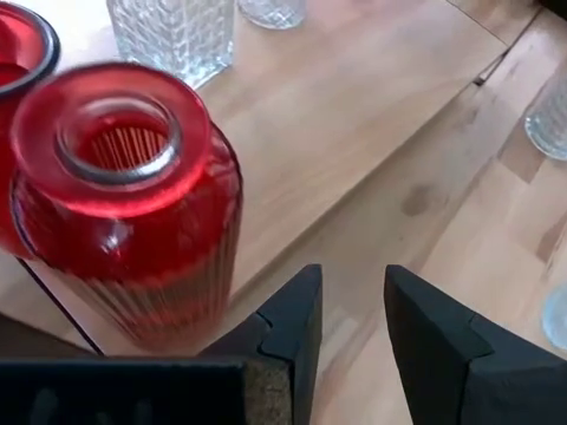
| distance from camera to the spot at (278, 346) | 6.1 cm |
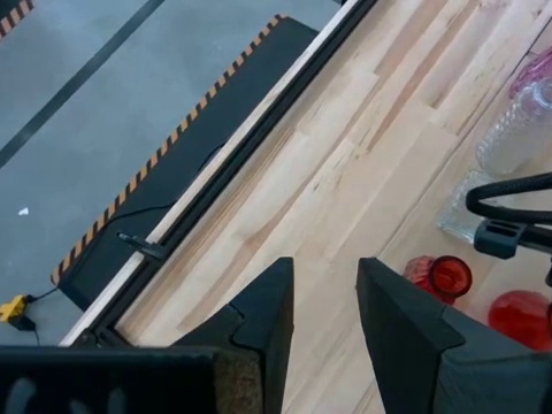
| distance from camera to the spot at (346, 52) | 59.1 cm |
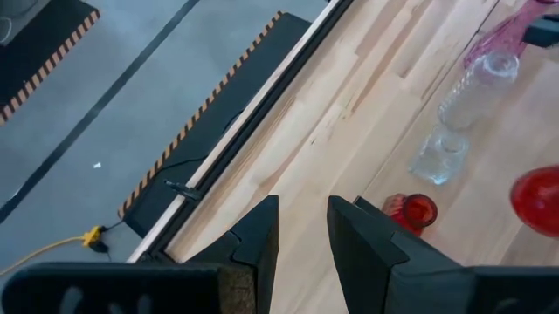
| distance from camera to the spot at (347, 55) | 56.9 cm |
